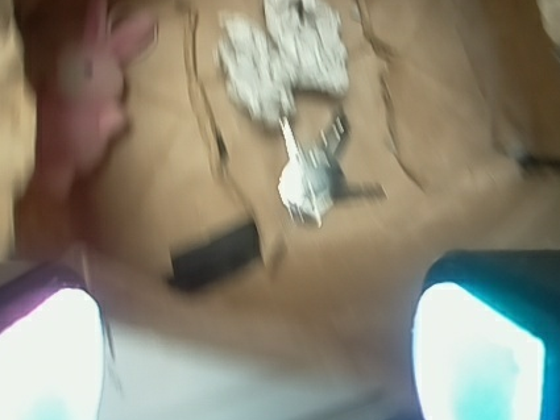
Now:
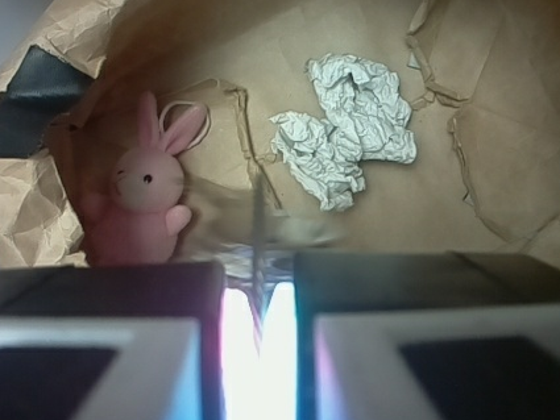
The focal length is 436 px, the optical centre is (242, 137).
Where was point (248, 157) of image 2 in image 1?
[190, 74]
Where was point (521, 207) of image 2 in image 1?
[435, 156]
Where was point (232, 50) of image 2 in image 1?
out of view
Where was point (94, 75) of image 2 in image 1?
out of view
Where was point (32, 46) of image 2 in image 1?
out of view
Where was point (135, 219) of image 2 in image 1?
[67, 110]
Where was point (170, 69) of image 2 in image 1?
out of view
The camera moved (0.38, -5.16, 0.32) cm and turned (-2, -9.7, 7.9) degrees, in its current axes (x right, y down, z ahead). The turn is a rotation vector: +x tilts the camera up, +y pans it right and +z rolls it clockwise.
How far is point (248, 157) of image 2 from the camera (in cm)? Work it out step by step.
Match in image 1: (190, 74)
Lens distortion: small
With the camera's turn undone = (190, 74) rotated by (2, 9.7, -7.9) degrees = (255, 62)
Disparity in y = 62 − 157 = -95 px
Pixels from centre = 62 − 137 = -75 px
Depth = (focal length × move down − pixels from centre × move ahead) ÷ disparity = (436 × (-5.16) − (-75) × 0.32) ÷ (-95) = (-2249.76 − (-24)) ÷ (-95) = -2225.76 ÷ (-95) = 23.4 cm
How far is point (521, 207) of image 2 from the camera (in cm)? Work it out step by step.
Match in image 1: (435, 156)
Lens distortion: too large to triangulate
Depth by eye ≈ 21.9 cm
